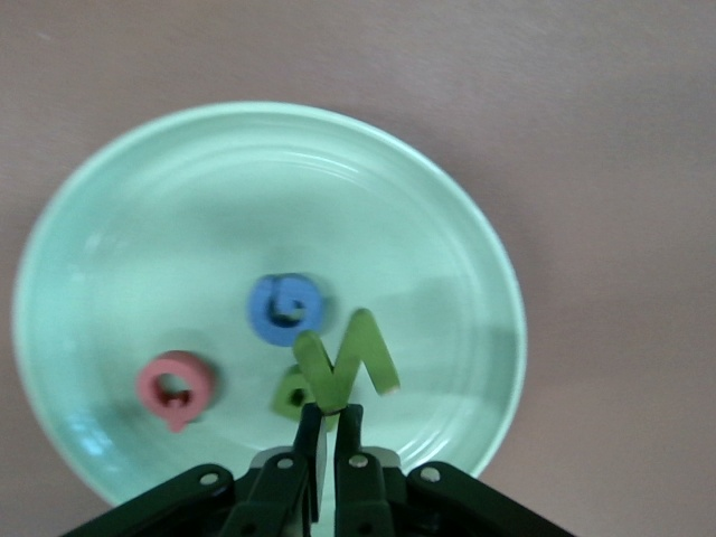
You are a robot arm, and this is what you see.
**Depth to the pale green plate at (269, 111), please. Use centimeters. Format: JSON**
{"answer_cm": 14.3}

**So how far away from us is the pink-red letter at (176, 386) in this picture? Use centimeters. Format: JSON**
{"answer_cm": 19.7}

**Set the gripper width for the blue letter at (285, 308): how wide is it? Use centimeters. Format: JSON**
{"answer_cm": 3.2}

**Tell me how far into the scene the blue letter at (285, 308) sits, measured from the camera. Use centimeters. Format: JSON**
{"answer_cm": 18.3}

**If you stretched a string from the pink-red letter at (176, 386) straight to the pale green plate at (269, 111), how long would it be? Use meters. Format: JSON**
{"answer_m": 0.131}

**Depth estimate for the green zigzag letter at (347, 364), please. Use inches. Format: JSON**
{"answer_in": 6.3}

